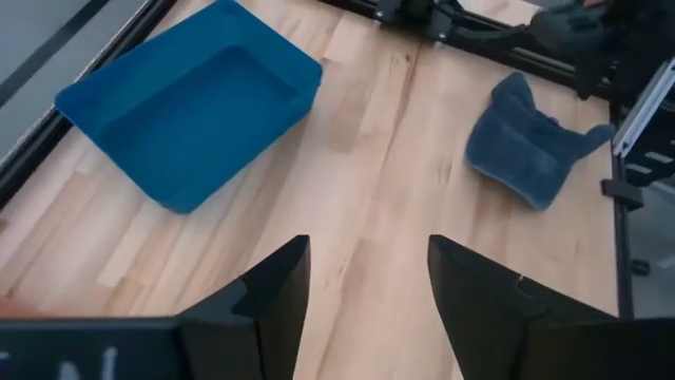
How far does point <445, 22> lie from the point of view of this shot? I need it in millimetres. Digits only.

556

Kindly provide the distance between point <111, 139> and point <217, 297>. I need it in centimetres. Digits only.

45.0

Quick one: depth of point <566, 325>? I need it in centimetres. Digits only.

5.1

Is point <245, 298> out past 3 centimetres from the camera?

yes

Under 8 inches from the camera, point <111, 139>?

no

